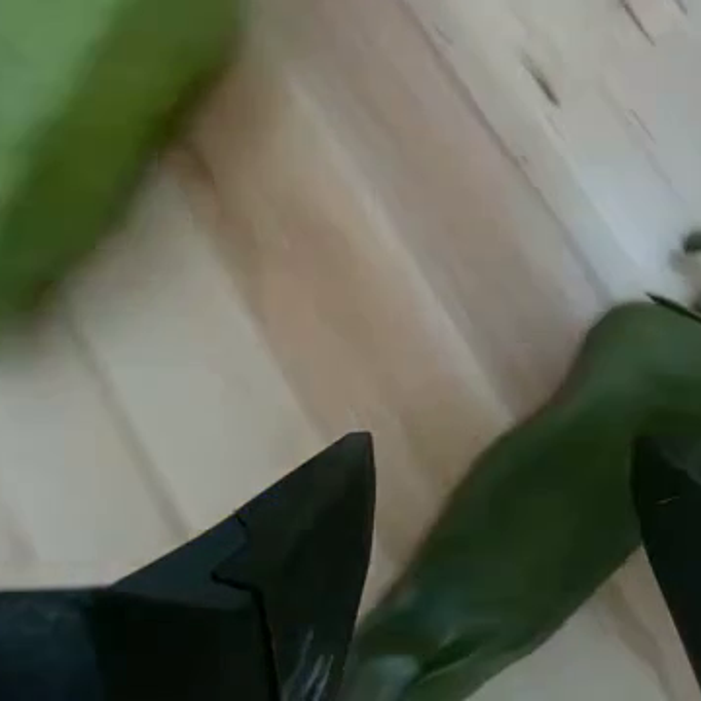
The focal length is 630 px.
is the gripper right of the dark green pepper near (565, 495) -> No
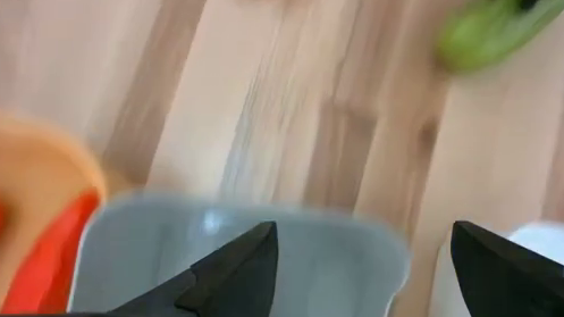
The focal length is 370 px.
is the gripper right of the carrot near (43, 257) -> Yes
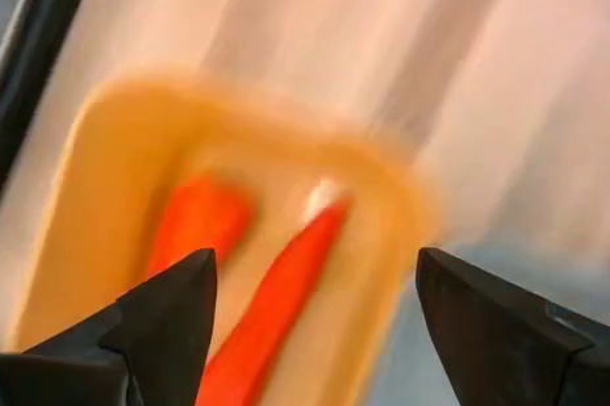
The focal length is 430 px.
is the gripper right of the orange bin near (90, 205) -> Yes
